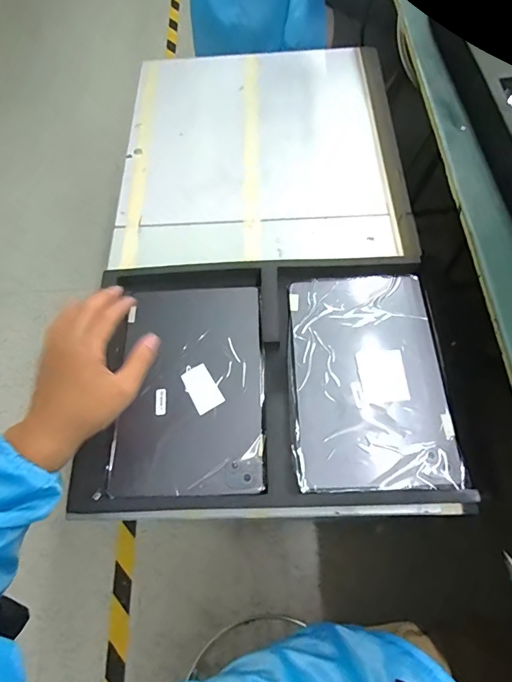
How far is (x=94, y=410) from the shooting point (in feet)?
1.248

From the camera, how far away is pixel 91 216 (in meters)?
1.298

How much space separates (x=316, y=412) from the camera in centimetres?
46.7

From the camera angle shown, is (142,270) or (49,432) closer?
(49,432)

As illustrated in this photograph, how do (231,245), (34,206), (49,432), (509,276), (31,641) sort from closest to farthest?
(49,432)
(509,276)
(231,245)
(31,641)
(34,206)

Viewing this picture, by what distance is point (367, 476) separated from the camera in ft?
1.422

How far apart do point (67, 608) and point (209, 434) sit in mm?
747

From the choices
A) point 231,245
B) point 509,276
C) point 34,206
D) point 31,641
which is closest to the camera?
point 509,276

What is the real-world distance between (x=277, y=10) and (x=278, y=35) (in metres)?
0.041

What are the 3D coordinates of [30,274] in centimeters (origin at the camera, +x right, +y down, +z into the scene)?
(-70.1, -20.7, 128.9)

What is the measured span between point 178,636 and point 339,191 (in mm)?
938

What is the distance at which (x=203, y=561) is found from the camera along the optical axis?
94.6 cm

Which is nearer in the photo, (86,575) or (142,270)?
(142,270)

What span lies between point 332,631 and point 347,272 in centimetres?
44.1

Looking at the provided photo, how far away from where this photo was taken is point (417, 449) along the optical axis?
44.0cm

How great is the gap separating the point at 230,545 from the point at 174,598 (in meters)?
0.160

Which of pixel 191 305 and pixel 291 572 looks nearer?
pixel 191 305

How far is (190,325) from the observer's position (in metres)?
0.519

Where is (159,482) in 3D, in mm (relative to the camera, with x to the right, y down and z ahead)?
(-103, 151, 442)

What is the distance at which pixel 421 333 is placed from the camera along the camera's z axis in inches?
19.56

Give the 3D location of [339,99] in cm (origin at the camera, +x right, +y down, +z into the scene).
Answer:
(14.1, -40.7, 69.8)

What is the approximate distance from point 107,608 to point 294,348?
798mm

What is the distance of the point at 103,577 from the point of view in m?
0.931
